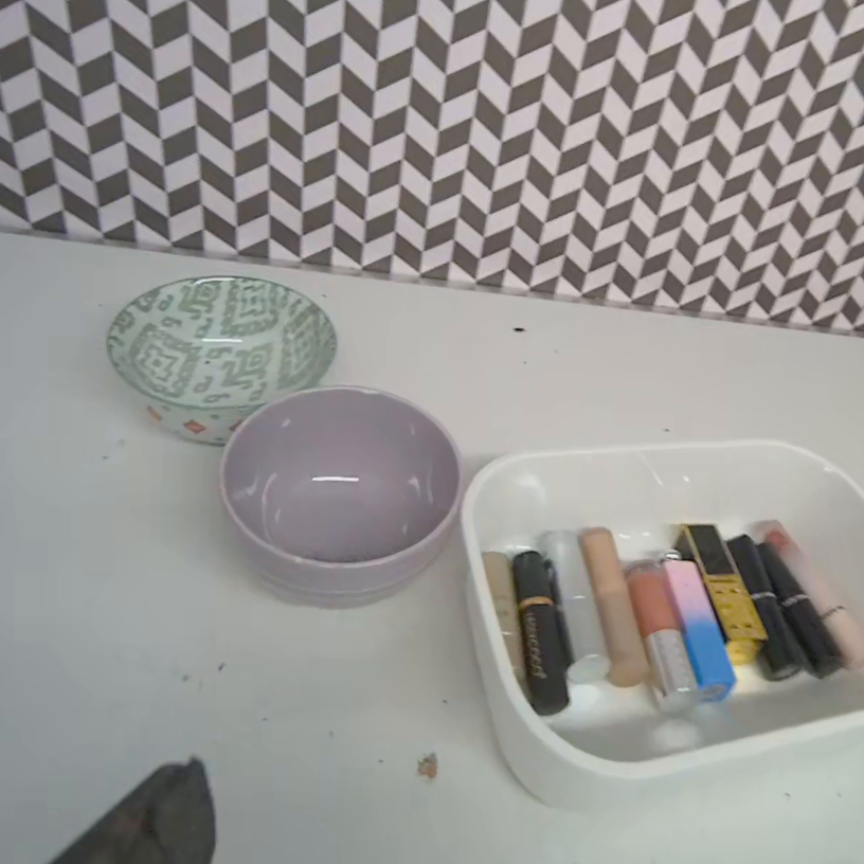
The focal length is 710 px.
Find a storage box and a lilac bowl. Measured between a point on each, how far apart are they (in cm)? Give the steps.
Storage box: pixel (768, 488), depth ≈ 44.6 cm
Lilac bowl: pixel (338, 466), depth ≈ 41.8 cm
Gap across the image ≈ 26.2 cm
Depth gap = 44.6 - 41.8 = 2.8 cm
Total distance = √(gap across the image² + depth gap²) = √(26.2² + 2.8²) = 26.3 cm
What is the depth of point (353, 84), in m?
0.537
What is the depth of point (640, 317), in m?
0.635
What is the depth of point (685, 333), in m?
0.634
